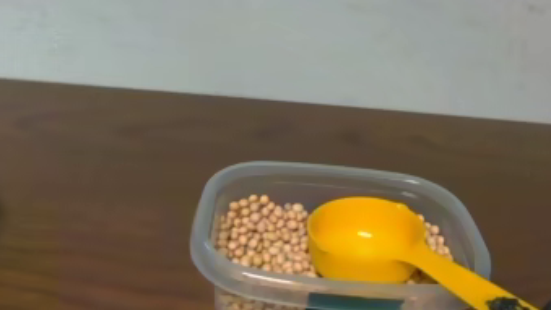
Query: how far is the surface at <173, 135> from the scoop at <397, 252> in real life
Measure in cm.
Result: Looks like 29.7 centimetres.
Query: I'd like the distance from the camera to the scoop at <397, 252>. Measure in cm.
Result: 28.5 centimetres.
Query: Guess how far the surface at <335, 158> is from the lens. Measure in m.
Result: It's 0.510 metres away.
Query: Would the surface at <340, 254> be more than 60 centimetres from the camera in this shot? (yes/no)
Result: No.
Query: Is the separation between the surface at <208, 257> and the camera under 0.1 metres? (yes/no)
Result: No.
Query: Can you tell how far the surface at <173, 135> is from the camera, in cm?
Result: Estimated at 52.0 centimetres.
